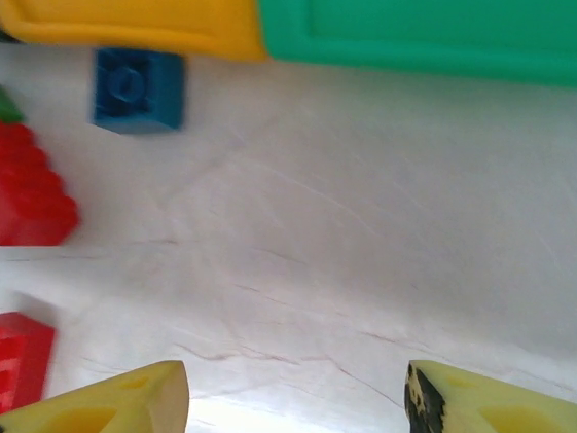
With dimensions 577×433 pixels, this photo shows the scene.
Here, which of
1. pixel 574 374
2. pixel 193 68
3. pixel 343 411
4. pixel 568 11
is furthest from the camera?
pixel 193 68

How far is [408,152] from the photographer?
14.7 centimetres

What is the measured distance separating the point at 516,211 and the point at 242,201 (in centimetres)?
10.1

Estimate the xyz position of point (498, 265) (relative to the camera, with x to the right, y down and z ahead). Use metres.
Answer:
(0.071, 0.017, 0.135)

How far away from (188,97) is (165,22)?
0.134 feet

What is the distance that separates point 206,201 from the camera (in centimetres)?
17.4

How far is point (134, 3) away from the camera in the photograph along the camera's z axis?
0.142 metres

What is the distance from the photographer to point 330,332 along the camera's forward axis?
152 mm

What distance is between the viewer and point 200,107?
7.00 inches

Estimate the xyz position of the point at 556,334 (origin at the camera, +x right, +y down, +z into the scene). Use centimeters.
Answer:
(8.7, 3.8, 12.8)

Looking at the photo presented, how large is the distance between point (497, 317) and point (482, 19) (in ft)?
0.301

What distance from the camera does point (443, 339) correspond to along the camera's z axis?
5.47 inches

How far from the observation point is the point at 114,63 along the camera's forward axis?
0.554 feet

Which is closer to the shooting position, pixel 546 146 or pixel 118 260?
pixel 546 146

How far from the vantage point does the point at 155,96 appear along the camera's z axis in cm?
16.1

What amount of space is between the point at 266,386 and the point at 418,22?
0.450 feet

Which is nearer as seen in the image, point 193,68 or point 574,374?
point 574,374

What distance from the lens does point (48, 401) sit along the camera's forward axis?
0.070 metres

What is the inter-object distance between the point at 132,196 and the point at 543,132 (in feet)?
0.547

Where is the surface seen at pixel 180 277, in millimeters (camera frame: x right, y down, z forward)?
(-47, 27, 175)

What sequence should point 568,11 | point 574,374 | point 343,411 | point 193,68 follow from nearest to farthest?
point 568,11 < point 574,374 < point 343,411 < point 193,68

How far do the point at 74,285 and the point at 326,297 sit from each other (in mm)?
126

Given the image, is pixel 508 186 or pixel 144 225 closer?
pixel 508 186
